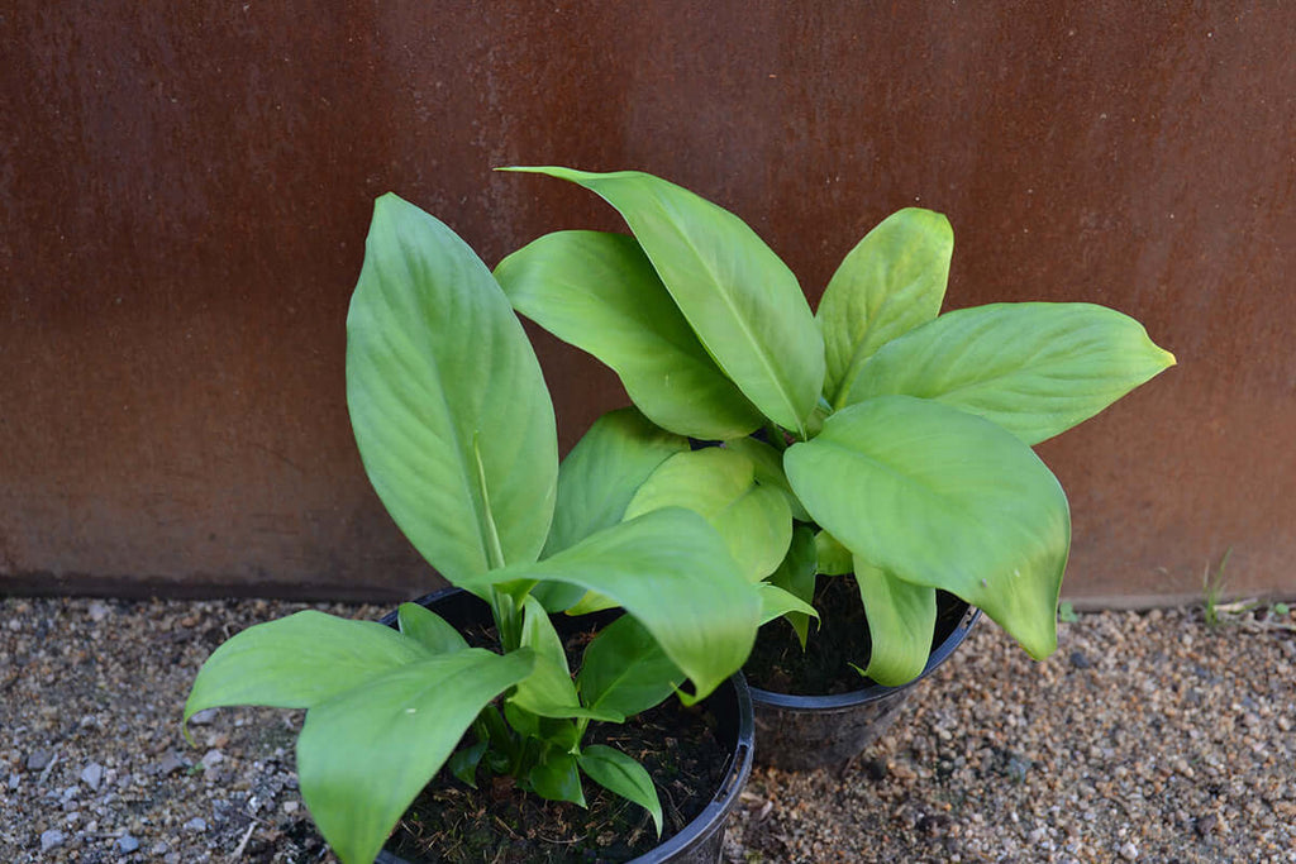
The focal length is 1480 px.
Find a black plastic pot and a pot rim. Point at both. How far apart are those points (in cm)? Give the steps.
Black plastic pot: at (841, 712), depth ≈ 85.2 cm
Pot rim: at (875, 687), depth ≈ 83.3 cm
Offset in the image plane ≈ 2.5 cm
Depth offset = 85.2 - 83.3 = 1.9 cm
Straight-line distance = √(offset in the image plane² + depth offset²) = √(2.5² + 1.9²) = 3.1 cm
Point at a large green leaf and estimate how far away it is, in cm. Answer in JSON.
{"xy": [447, 399], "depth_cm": 70.4}
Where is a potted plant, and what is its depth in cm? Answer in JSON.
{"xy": [839, 432], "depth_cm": 75.7}
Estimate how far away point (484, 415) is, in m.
0.706
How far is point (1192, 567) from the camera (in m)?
1.051
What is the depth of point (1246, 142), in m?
0.876
